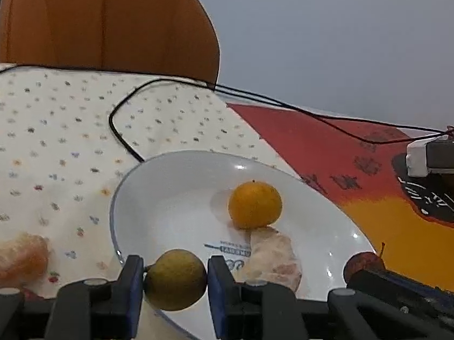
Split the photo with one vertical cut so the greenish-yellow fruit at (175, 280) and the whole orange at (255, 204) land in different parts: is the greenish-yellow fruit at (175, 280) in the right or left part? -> left
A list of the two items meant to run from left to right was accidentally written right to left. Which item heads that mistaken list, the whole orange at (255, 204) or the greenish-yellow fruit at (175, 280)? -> the whole orange
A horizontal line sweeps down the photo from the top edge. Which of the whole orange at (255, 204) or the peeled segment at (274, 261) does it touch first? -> the whole orange
